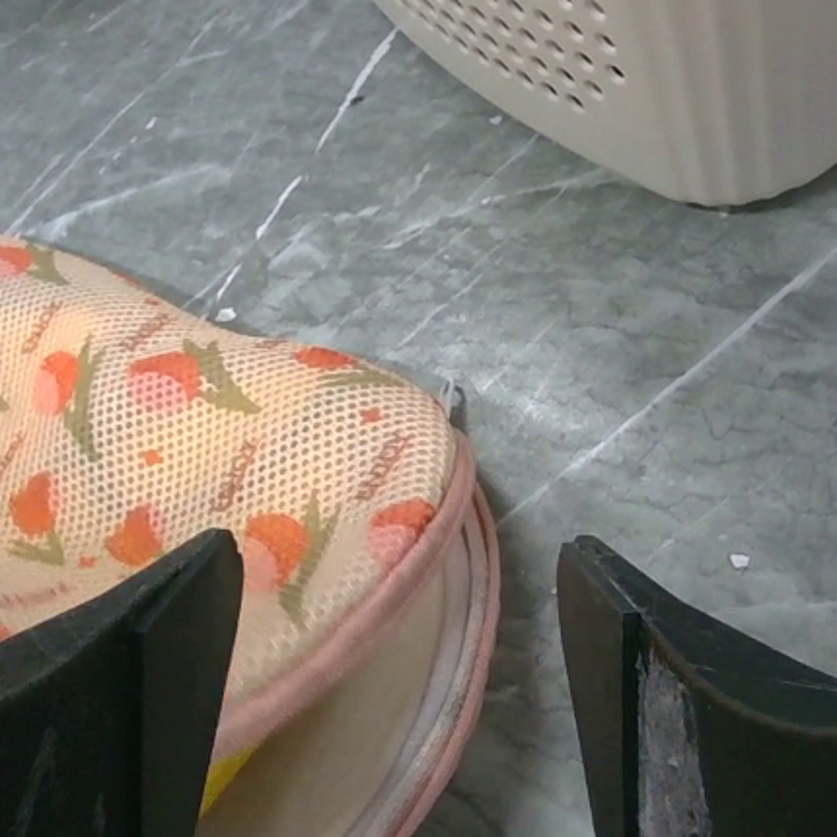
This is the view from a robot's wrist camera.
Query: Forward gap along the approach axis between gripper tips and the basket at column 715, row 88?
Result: Something like 11.3 cm.
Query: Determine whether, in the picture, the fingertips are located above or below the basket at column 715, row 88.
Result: In the picture, the fingertips are below the basket at column 715, row 88.
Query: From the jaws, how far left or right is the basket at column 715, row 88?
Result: Estimate: 7.3 cm right.
